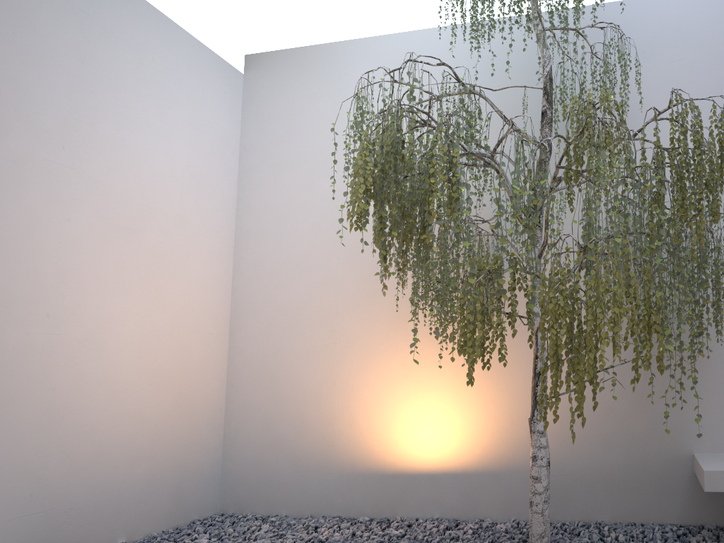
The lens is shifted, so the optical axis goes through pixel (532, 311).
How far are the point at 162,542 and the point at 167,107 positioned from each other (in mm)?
2649

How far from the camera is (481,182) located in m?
4.03

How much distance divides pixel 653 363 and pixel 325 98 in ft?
9.97

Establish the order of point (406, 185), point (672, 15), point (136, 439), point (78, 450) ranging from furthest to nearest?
point (672, 15)
point (136, 439)
point (78, 450)
point (406, 185)

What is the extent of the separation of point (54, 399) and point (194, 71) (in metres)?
2.30

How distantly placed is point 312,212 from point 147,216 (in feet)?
3.32

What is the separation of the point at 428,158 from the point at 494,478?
85.1 inches

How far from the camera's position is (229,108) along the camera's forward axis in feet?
14.3

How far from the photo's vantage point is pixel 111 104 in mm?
3376

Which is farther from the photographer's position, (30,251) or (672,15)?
(672,15)

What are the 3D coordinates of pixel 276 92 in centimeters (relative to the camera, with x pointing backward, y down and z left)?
(-443, -163, 192)

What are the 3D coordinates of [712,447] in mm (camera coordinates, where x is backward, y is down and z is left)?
(-3548, 813, -1108)

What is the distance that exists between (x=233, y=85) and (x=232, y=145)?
448 mm

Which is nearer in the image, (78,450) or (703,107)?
(78,450)

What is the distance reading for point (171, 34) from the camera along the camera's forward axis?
3824 mm

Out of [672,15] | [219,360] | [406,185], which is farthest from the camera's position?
[219,360]

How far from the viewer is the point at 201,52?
4.08 m

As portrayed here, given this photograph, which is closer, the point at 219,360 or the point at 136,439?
the point at 136,439

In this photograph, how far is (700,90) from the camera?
12.5ft

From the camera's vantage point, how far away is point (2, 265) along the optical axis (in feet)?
9.12

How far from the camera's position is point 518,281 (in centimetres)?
251

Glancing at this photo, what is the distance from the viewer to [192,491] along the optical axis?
12.8 ft

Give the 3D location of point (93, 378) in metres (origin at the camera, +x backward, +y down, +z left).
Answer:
(-3.22, 0.36, 2.36)
